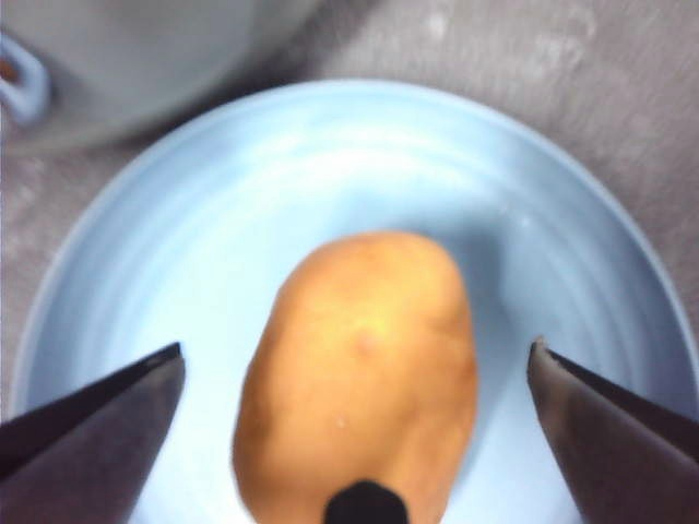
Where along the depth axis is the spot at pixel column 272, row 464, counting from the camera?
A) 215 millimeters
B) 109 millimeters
B
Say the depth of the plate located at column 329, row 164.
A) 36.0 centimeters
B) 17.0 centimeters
B
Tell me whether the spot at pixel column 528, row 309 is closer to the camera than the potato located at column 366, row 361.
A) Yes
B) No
B
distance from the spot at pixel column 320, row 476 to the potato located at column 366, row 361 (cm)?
2.6 centimeters
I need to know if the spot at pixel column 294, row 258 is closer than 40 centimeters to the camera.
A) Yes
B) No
A
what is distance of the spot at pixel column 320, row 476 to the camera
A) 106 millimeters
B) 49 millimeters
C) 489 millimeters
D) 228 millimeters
A
